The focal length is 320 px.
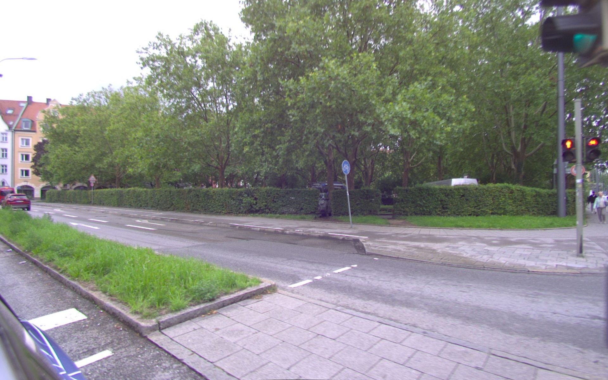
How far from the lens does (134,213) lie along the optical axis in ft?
86.3

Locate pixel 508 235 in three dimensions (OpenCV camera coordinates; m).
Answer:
(7.43, 1.60, 11.21)

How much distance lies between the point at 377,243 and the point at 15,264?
910 cm

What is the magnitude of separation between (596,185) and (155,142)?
5301 cm

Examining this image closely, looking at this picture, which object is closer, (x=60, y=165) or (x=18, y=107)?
(x=60, y=165)

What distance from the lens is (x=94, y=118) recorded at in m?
39.1

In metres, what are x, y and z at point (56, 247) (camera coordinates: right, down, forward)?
(-5.40, 1.27, 7.03)

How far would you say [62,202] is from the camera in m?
47.4

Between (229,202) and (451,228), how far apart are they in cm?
1395

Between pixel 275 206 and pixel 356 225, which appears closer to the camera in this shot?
pixel 356 225

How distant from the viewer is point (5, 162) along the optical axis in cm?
7200

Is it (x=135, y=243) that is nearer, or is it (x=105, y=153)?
(x=135, y=243)

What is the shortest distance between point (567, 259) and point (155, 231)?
14215mm

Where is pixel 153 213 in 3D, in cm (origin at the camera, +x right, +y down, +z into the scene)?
(-1237, 201, 2675)

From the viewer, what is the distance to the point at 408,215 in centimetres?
1801

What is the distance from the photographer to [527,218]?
52.2 feet

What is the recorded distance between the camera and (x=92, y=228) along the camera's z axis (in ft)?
50.9

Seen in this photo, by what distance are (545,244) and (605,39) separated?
965 centimetres

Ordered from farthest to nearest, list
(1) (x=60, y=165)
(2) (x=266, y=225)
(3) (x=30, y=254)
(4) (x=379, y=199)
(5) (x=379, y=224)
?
(1) (x=60, y=165), (4) (x=379, y=199), (2) (x=266, y=225), (5) (x=379, y=224), (3) (x=30, y=254)

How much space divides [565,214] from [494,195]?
12.3 feet

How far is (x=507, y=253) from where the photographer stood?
797cm

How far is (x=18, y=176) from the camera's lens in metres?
72.7

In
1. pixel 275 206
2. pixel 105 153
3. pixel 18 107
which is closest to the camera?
pixel 275 206
